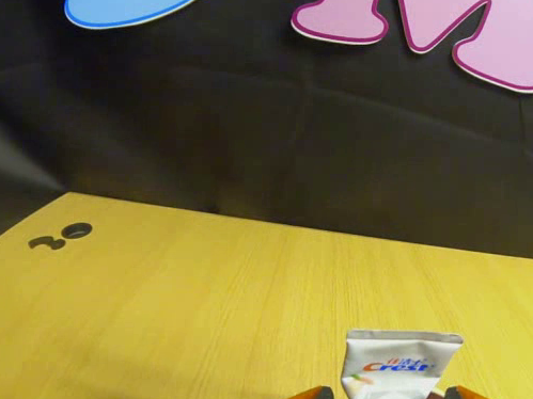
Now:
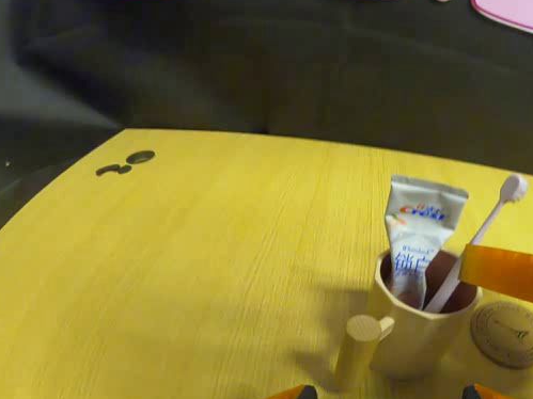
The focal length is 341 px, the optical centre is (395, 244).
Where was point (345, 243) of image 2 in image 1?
[304, 362]
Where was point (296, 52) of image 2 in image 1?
[250, 116]
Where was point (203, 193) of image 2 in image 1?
[136, 286]
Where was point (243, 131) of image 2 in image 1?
[189, 206]
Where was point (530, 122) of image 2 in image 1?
[511, 196]
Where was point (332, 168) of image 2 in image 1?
[288, 257]
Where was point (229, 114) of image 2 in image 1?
[174, 186]
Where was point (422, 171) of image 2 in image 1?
[392, 258]
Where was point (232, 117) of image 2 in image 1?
[177, 190]
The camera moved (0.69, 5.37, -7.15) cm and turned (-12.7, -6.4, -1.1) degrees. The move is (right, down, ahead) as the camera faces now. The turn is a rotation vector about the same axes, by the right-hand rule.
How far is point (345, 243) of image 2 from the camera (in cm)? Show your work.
Same point in image 1: (304, 362)
Lens distortion: too large to triangulate
Depth by eye ≈ 37.8 cm
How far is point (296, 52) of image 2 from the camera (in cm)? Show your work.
Same point in image 1: (250, 116)
Lens distortion: too large to triangulate
Depth by eye ≈ 43.2 cm
